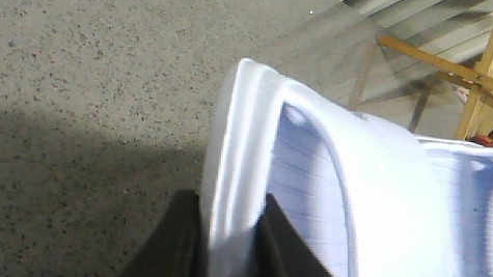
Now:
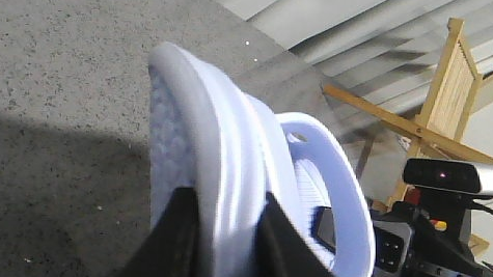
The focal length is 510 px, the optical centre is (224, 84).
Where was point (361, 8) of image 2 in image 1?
out of view
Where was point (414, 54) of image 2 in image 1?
[473, 1]
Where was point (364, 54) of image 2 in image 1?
[421, 3]
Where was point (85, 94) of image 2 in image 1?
[160, 46]
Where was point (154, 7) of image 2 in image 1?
out of view
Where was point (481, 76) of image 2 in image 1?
out of view
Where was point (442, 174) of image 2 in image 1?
moved
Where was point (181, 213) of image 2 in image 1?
on the gripper
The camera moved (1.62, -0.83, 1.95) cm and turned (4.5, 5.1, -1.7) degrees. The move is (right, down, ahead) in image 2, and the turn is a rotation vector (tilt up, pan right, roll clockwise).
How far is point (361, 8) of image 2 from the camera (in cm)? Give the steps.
Match in image 1: out of view, so can't triangulate
Depth by eye ≈ 84.7 cm
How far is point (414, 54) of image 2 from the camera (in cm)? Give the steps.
Match in image 1: (473, 1)
Lens distortion: small
Without the rotation = (473, 1) rotated by (-4.5, -5.1, 1.7) degrees = (419, 50)
Shift in x = 419 - 414 = 5 px, too small to triangulate
Depth by eye ≈ 111.3 cm
